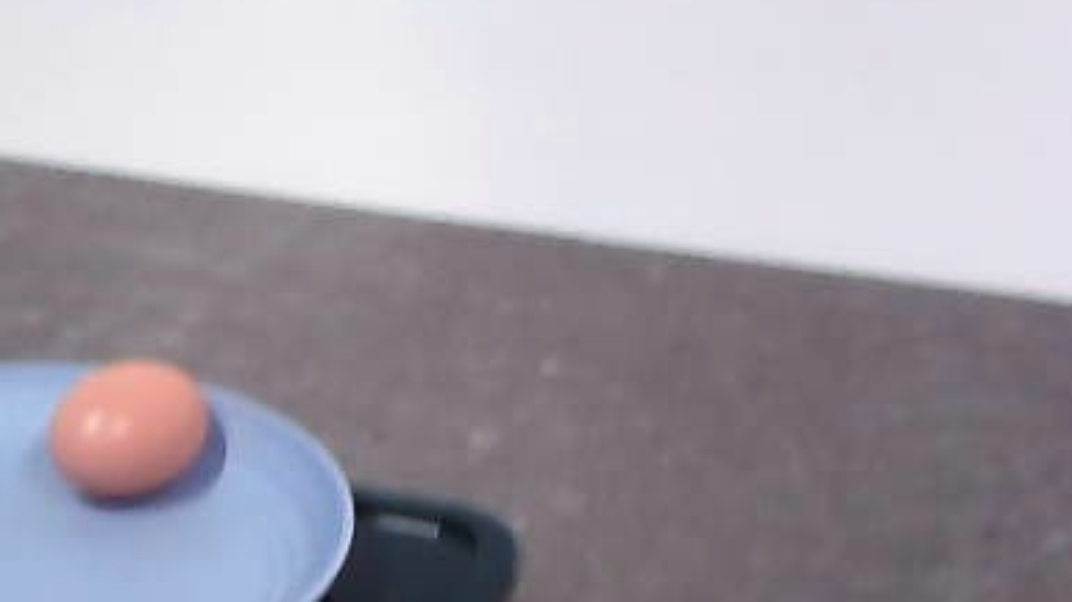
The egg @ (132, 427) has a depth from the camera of 0.40 m.
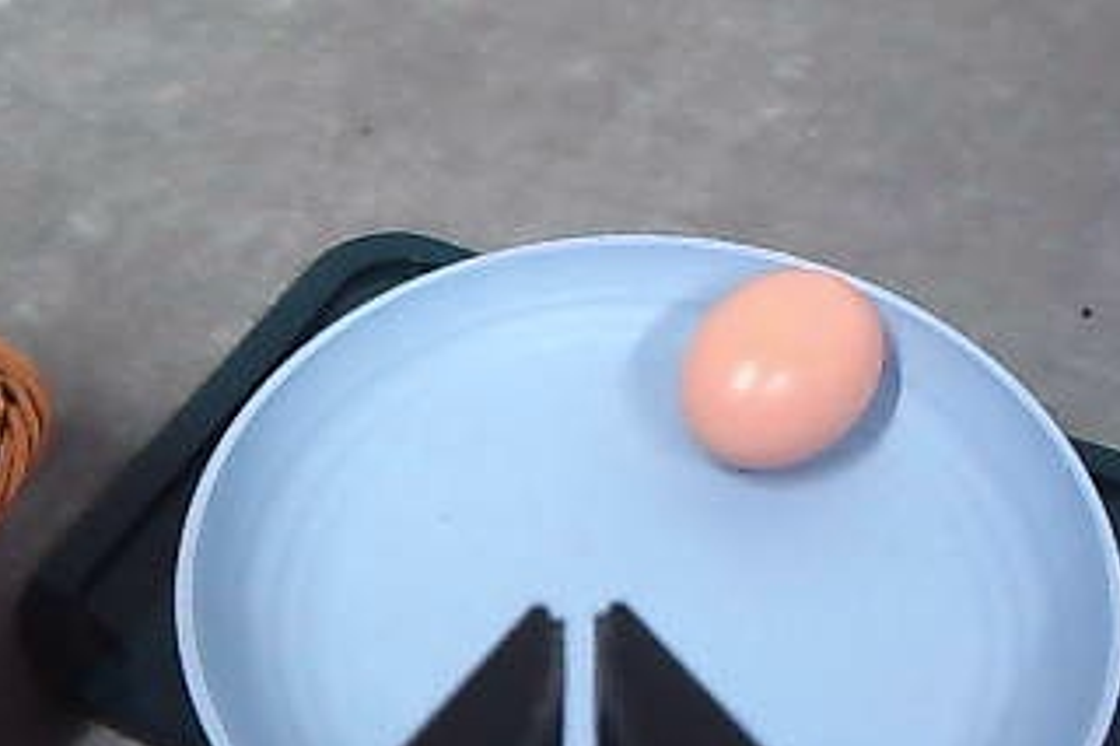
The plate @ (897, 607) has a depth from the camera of 0.35 m.
